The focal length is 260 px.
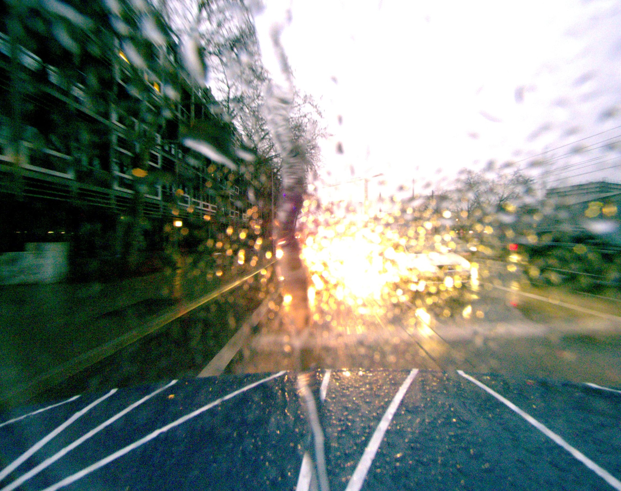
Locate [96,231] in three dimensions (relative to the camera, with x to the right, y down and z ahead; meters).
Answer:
(-17.44, -1.20, 22.55)

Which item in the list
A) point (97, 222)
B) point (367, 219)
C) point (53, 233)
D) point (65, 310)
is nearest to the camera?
point (65, 310)

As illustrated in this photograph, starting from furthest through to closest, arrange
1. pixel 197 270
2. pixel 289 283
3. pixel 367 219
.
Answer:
1. pixel 367 219
2. pixel 197 270
3. pixel 289 283

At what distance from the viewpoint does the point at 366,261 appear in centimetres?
1860

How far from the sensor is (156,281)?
33.1 ft

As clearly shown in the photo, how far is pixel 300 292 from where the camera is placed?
7174mm

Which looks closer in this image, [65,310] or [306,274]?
[65,310]

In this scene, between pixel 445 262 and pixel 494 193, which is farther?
pixel 494 193

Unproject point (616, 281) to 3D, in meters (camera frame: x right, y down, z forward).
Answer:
(7.53, 0.88, 5.73)

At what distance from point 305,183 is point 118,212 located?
815 inches

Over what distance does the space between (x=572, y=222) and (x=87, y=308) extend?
5840 centimetres

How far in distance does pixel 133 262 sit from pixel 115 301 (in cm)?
581

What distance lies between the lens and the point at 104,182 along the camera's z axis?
17.0m

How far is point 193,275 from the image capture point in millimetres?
11516

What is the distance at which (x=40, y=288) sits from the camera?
8.64 meters

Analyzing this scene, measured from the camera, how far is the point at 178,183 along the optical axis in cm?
2677

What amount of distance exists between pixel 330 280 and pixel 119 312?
6889mm

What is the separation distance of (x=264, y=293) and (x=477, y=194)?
70.9 metres

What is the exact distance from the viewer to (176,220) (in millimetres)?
26298

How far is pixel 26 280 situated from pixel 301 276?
868cm

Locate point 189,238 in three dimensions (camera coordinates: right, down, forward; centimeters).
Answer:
(-1504, -95, 3357)

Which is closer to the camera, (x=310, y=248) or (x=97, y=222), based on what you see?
(x=310, y=248)

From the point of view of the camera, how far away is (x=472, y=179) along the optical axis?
240 ft
